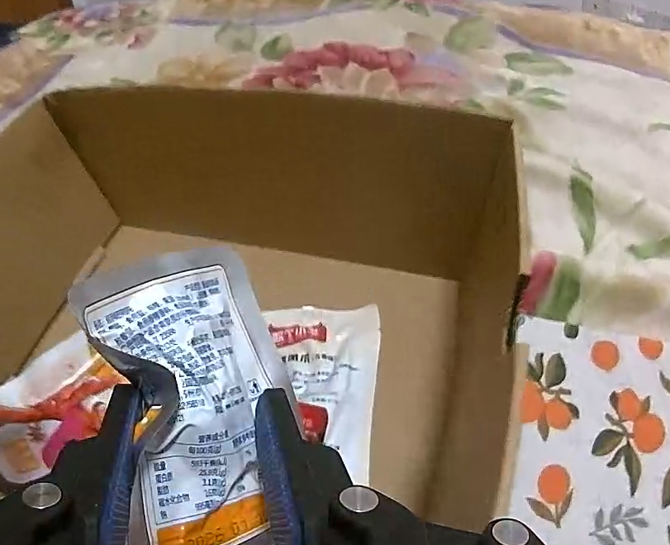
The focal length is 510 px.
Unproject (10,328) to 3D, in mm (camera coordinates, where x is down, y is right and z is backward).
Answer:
(39, -211, -284)

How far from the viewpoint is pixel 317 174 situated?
11.88 inches

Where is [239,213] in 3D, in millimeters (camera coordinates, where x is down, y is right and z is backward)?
(-40, -65, -343)

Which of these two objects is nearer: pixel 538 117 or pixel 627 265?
pixel 627 265

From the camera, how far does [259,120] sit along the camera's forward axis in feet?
0.931

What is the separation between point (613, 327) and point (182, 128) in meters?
0.330

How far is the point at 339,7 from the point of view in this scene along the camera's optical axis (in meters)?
0.717

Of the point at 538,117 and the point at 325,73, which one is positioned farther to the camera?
the point at 325,73

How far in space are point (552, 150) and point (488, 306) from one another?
329 millimetres

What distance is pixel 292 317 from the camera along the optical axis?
315 mm

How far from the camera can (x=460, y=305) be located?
316mm

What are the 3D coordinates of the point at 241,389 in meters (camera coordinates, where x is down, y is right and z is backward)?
(0.028, -0.022, -0.120)

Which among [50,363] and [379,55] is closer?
[50,363]

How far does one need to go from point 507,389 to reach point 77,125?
12.48 inches

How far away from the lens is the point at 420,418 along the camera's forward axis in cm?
27.3

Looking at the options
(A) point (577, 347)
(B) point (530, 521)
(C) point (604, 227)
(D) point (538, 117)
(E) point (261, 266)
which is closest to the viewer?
(B) point (530, 521)

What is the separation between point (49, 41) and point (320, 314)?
746 mm

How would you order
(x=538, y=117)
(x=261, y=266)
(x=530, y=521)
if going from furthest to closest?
(x=538, y=117), (x=261, y=266), (x=530, y=521)

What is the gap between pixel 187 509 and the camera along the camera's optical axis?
0.350 ft

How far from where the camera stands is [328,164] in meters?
0.296

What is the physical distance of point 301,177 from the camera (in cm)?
30.7

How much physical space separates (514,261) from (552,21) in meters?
0.649

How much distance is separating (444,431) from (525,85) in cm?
47.5
